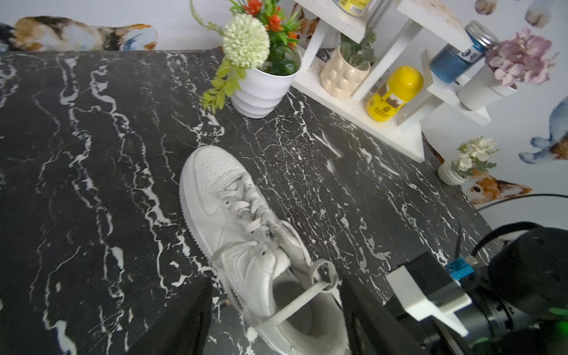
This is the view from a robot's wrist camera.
Width of the yellow container at pixel (403,85) greater than 5 centimeters? (yes/no) -> Yes.
which is nearer, the shoe or the yellow container at pixel (403,85) -> The shoe.
Depth estimate for the white flower pot at pixel (342,78), please. A rough figure will do. -> 47 centimeters.
Can you estimate how far the yellow container at pixel (403,85) is from the shoe at pixel (253,248)? A rough figure will do. -> 47 centimeters.
